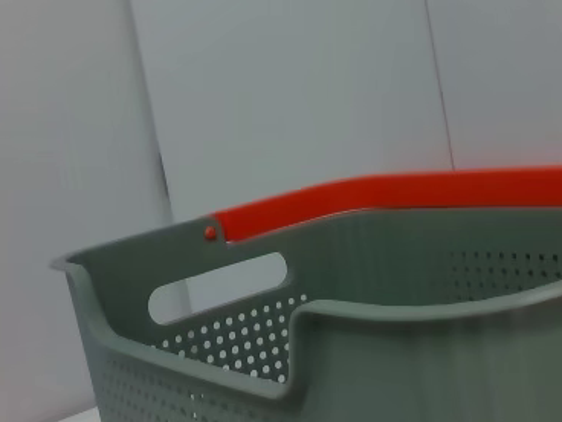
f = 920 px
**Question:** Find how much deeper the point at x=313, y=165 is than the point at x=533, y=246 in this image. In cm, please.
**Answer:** 18.6

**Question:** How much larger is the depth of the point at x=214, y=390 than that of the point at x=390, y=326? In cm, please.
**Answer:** 10.4

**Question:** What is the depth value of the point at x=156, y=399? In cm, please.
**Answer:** 45.9

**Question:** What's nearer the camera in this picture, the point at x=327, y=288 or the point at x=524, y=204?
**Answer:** point at x=524, y=204

